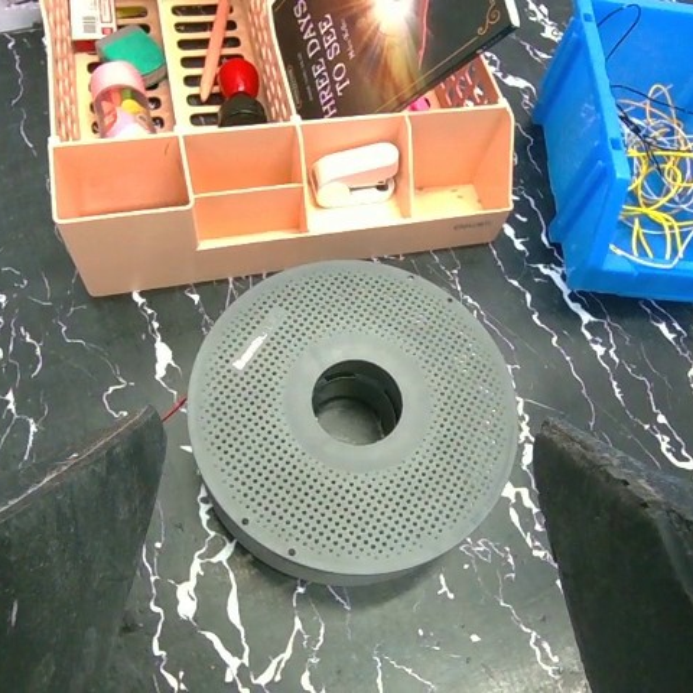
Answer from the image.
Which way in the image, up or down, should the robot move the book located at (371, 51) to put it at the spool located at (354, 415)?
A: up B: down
B: down
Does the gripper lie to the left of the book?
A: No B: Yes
B: Yes
